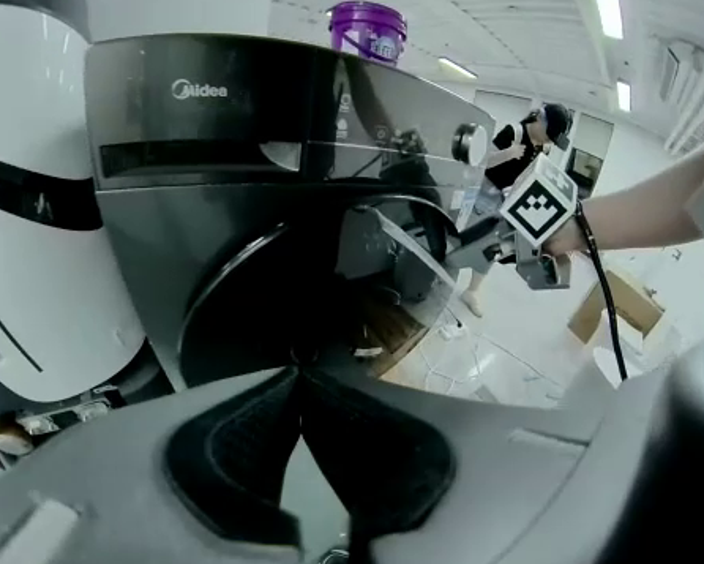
Of pixel (x=498, y=349) and pixel (x=278, y=188), the more remote from the camera is pixel (x=498, y=349).
Weighing pixel (x=378, y=231) against pixel (x=194, y=250) for camera distance, the nearer is pixel (x=194, y=250).
In this image, the depth of pixel (x=370, y=111) is roughly 0.22 meters.
Checking pixel (x=179, y=139) against pixel (x=381, y=239), the farther from the camera turns out to be pixel (x=381, y=239).
